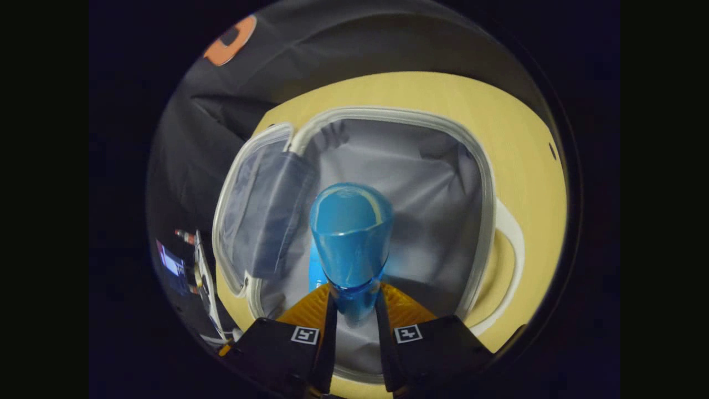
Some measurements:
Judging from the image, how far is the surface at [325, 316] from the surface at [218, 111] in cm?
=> 67.4 cm.
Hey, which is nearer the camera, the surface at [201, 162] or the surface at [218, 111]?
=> The surface at [218, 111].
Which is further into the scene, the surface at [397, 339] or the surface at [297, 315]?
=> The surface at [297, 315].
